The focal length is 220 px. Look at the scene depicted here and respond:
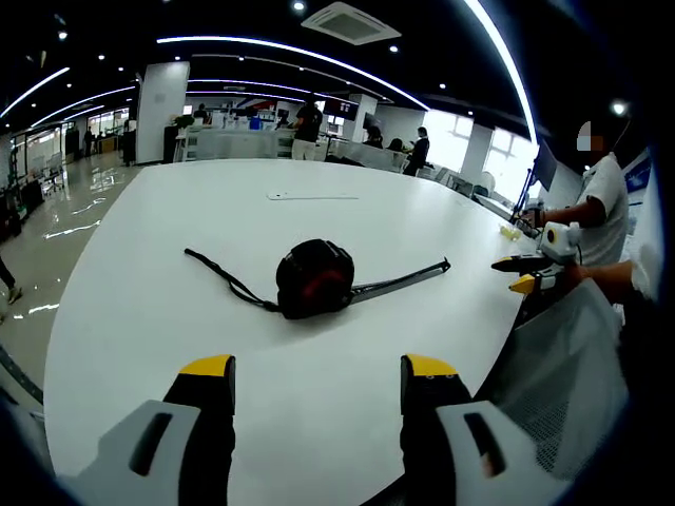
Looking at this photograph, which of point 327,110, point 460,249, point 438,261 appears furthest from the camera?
point 327,110

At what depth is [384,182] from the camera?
107.8cm

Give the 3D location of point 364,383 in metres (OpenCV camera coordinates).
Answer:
(0.035, 0.124, 0.192)

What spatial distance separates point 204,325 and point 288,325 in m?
0.096

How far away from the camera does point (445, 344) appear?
0.818 feet

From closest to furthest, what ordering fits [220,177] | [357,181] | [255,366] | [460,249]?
[255,366] → [460,249] → [220,177] → [357,181]

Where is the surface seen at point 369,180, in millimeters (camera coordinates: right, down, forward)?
(201, -376, 1037)

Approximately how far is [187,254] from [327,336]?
24.6cm

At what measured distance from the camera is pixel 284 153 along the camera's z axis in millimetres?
3155

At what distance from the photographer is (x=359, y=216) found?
0.565 metres

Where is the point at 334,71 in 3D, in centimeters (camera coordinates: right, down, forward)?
(15.7, -482.1, 425.6)

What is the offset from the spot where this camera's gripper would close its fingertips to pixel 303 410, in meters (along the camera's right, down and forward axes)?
(-0.026, 0.074, 0.042)

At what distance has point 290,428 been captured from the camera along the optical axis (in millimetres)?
141

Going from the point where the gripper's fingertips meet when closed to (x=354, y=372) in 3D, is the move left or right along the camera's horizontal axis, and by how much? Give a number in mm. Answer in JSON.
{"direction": "right", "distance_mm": 23}

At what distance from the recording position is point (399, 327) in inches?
10.44

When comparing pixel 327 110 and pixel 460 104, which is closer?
pixel 327 110

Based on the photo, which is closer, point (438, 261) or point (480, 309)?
point (480, 309)

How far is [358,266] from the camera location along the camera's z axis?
36.7 cm

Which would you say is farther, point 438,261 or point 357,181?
point 357,181

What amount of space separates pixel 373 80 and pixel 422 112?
1.878 meters

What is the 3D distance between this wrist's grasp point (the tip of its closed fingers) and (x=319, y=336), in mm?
121

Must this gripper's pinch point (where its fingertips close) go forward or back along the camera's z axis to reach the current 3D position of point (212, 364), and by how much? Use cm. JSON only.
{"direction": "back", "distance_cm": 2.9}

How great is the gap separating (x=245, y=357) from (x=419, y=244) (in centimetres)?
45.0

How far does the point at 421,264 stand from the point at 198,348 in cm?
40.4

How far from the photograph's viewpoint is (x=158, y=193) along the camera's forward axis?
0.474 m

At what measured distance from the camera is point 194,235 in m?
0.344

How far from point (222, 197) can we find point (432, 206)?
84.5 cm
